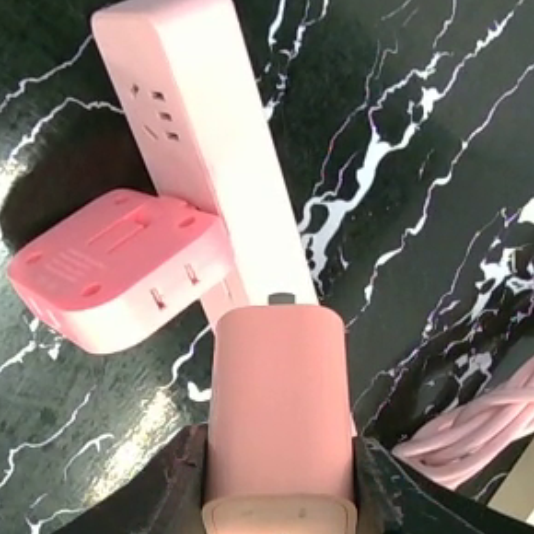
- With respect to the picture, does the plug head down or up to reach the strip?
- Up.
- Determine if the plug sits right or left of the strip in the picture.
- Left.
- Would carrying the darker pink block at (278, 380) to the plug move it farther from the camera or closer to the camera?
- Farther.
- To reach where the darker pink block at (278, 380) sits, must the strip move closer to the camera or farther from the camera?
- Closer.
- left or right: which way does the plug go to reach the darker pink block at (278, 380)?
- Right.
- Is the plug narrow enough for a parallel gripper with a 4 inches stroke?
- Yes.
